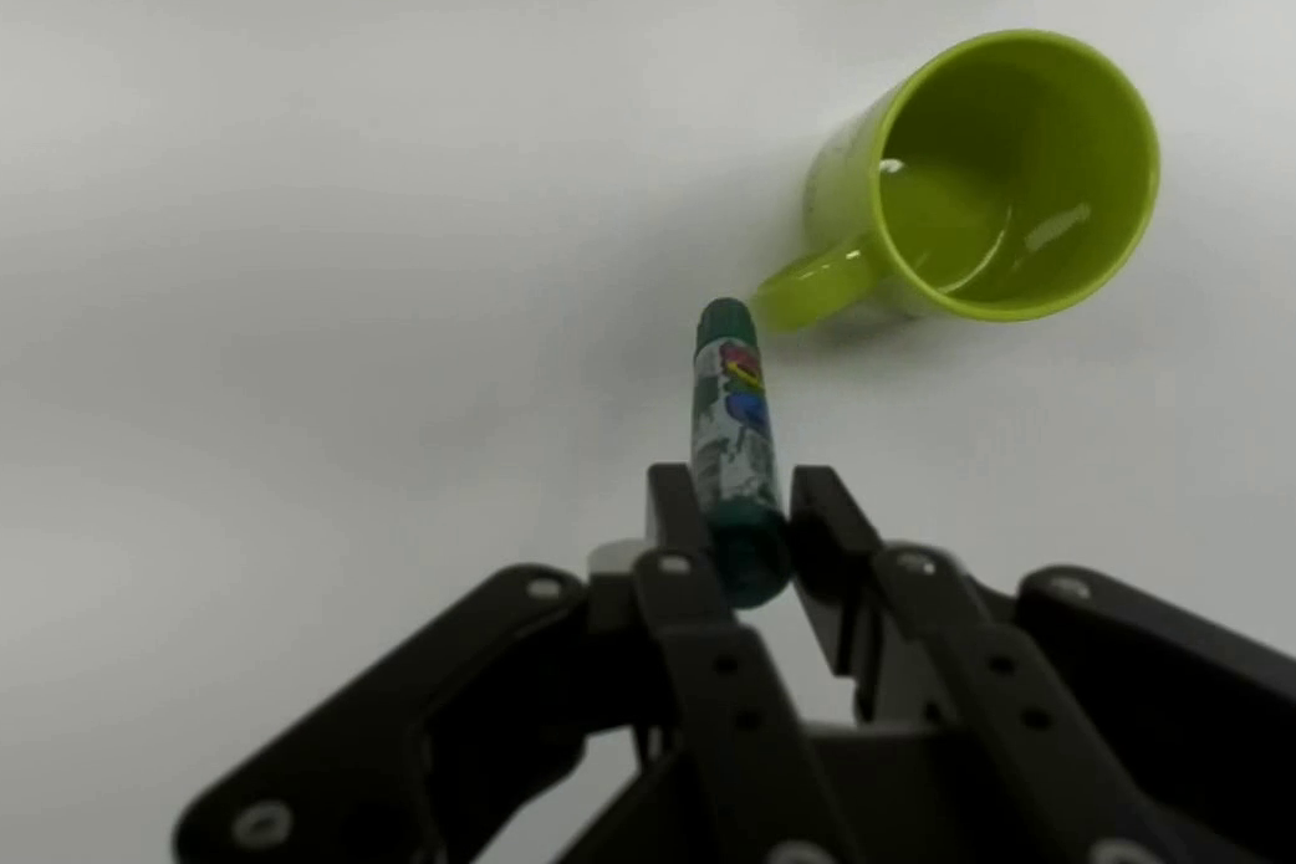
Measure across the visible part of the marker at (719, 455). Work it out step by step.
Real span ≈ 1.7 cm
Edge pixels: (690, 459), (773, 448)
Span in the image = √((773 − 690)² + (459 − 448)²) = 84 px
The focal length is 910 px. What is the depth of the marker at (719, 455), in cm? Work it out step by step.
Distance from the camera = focal length × real span / span in the image = 910 × 1.7 / 84 = 18.4 cm
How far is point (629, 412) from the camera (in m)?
0.374
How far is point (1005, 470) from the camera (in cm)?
37.4
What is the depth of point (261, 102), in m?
0.359
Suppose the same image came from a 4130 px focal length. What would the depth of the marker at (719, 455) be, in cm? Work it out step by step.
Distance from the camera = focal length × real span / span in the image = 4130 × 1.7 / 84 = 83.6 cm
